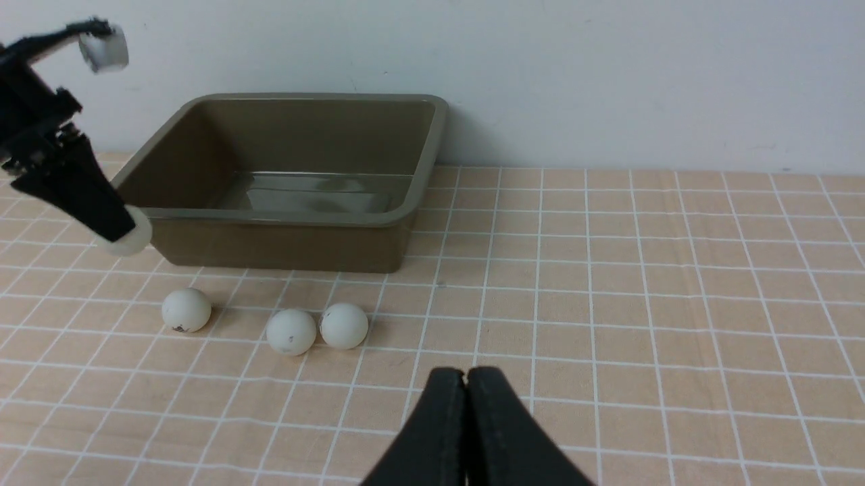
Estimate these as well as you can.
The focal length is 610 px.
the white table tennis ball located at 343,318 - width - 3.9 cm
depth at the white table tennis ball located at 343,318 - 50.5 cm
